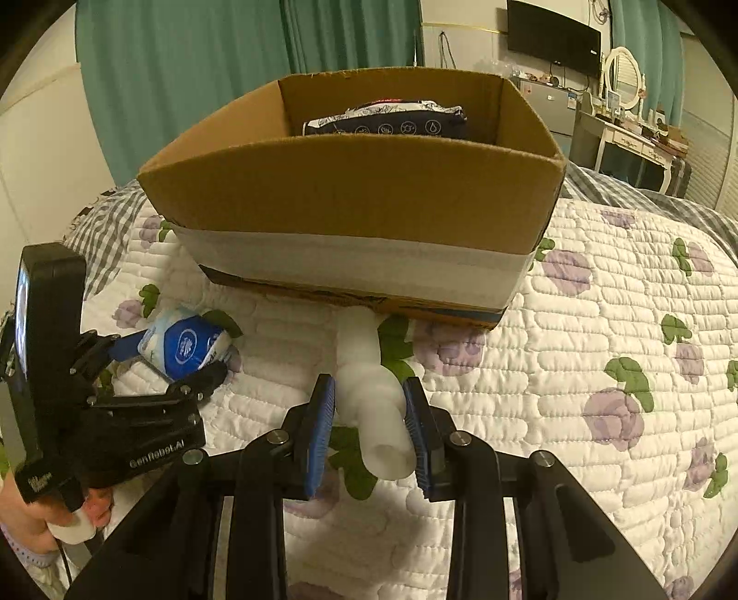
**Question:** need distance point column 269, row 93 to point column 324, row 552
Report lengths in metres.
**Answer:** 0.346 metres.

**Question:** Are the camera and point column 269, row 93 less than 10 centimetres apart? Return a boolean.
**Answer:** False

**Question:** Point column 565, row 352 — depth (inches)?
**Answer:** 5.6 inches.

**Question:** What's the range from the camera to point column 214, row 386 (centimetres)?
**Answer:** 16.6 centimetres.

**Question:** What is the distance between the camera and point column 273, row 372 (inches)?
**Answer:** 6.9 inches.

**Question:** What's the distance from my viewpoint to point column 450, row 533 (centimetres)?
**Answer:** 9.7 centimetres.

